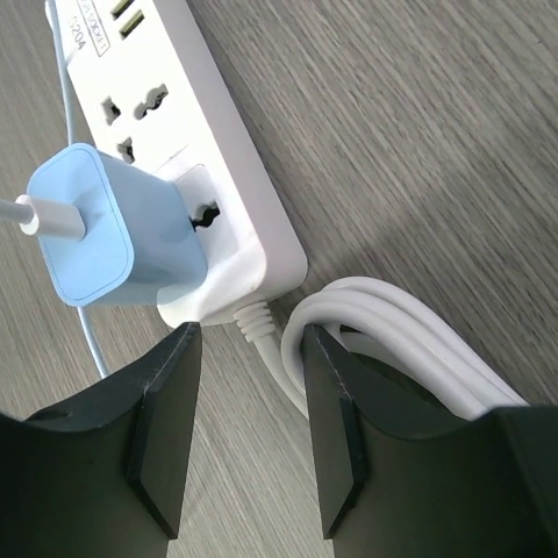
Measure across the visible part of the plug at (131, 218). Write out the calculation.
True size ≈ 4.6 cm
Endpoints: (42, 251), (182, 201)
Size in the image = √((182 − 42)² + (251 − 201)²) = 149 px
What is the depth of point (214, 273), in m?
0.145
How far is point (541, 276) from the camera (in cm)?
12.9
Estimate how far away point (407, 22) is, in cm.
14.5
